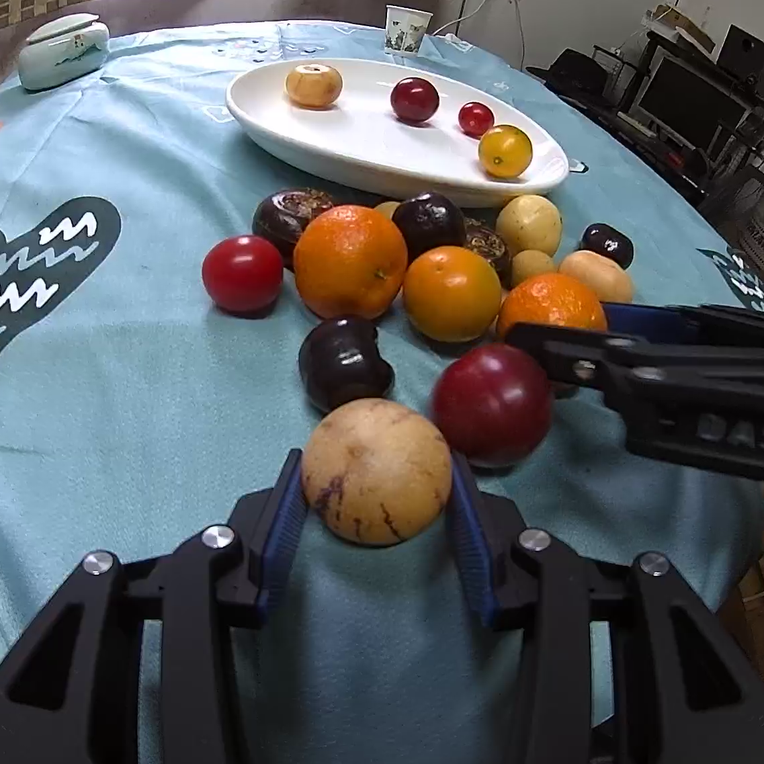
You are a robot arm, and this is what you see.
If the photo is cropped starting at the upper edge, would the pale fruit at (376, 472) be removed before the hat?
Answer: no
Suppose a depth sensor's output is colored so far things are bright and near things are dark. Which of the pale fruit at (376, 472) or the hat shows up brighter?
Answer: the hat
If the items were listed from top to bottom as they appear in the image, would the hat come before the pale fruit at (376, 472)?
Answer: yes
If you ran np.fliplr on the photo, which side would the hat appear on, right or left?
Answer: left
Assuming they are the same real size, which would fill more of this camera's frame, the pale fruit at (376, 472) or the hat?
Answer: the pale fruit
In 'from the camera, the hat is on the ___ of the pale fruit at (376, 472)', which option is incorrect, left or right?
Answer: left
